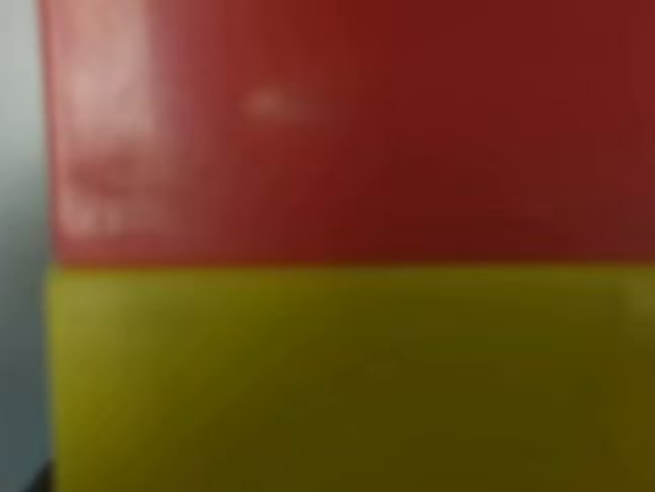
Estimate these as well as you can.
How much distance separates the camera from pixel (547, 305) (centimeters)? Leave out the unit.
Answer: 8.5
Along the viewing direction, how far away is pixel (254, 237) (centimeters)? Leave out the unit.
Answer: 8.4
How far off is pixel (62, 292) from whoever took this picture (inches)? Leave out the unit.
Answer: 3.4
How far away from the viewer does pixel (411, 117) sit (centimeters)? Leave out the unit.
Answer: 8.1
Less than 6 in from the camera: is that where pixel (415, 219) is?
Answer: yes
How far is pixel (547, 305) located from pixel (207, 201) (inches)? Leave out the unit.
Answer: 1.0
